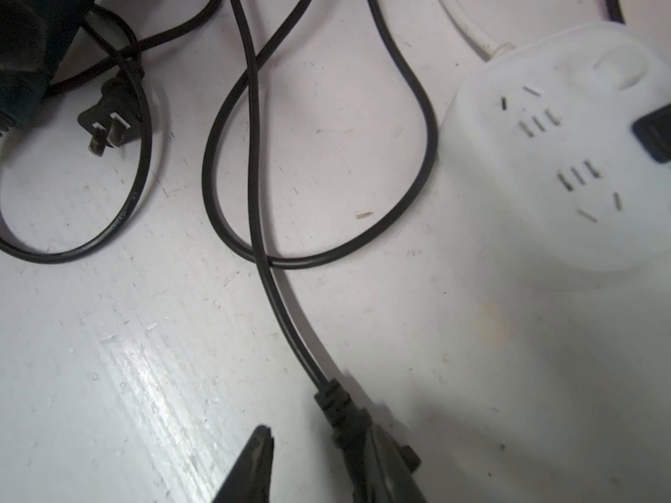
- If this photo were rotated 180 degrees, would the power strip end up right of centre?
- no
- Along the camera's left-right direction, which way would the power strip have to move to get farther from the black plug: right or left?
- right
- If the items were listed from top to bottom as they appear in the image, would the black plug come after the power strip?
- yes
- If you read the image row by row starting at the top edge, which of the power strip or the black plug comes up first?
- the power strip
